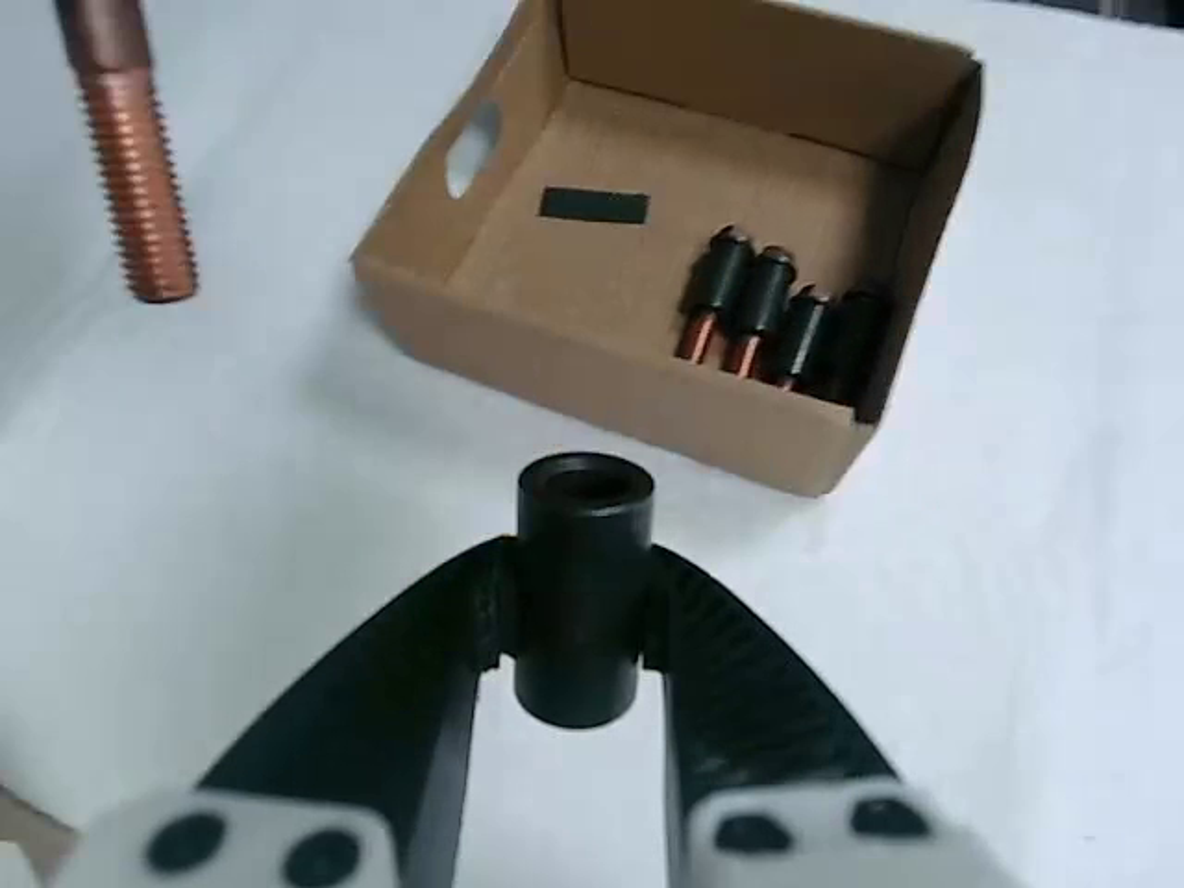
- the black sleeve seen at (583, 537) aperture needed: 2.2 cm
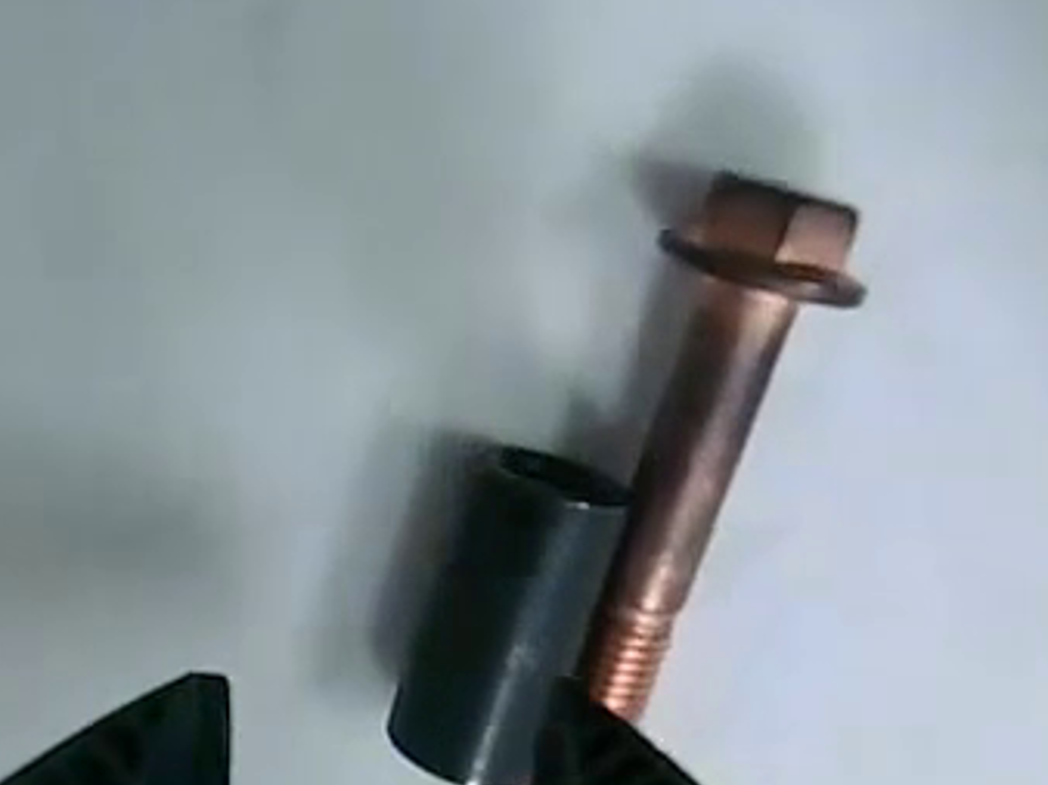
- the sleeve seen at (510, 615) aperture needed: 1.7 cm
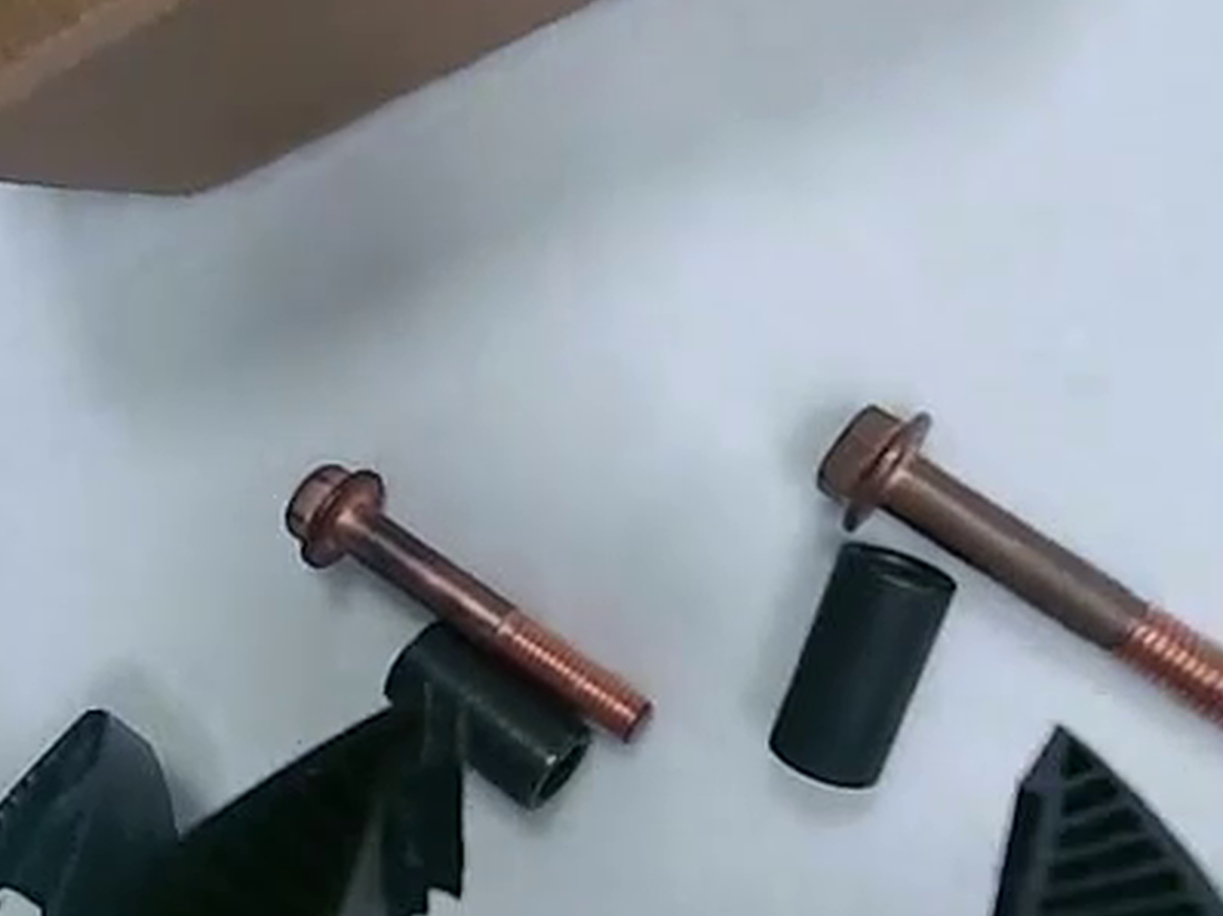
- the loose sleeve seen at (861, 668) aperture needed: 1.7 cm
